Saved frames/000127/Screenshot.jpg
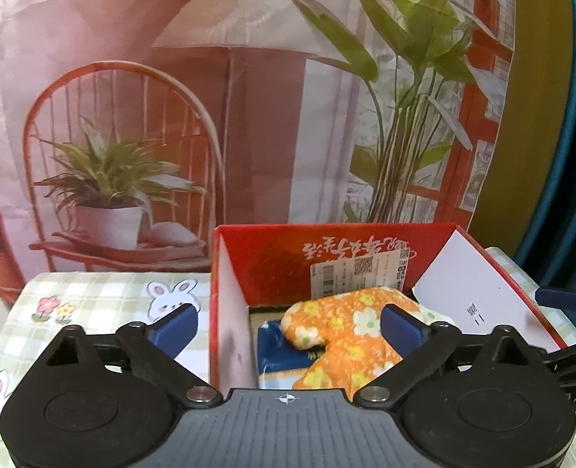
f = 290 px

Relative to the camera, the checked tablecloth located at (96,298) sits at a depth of 34.7 centimetres.
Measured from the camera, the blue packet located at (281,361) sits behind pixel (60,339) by 19.2 centimetres.
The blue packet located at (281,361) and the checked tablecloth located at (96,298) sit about 28.5 centimetres from each other.
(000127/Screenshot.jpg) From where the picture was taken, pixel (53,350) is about 6.6 centimetres away.
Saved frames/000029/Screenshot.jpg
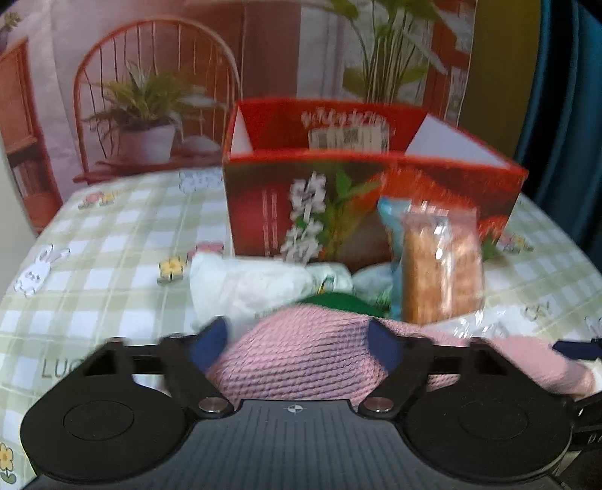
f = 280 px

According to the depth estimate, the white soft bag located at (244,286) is 19.6 centimetres from the camera.
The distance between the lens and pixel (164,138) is 53.4 centimetres.
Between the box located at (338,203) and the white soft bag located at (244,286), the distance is 9.5 centimetres.
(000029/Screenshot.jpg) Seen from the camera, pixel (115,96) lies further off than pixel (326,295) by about 26.2 centimetres.
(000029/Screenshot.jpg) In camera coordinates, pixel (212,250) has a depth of 29.9 centimetres.
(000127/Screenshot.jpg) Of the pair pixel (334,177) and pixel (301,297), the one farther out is pixel (334,177).
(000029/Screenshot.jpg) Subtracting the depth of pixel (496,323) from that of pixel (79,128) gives 25.7 centimetres.
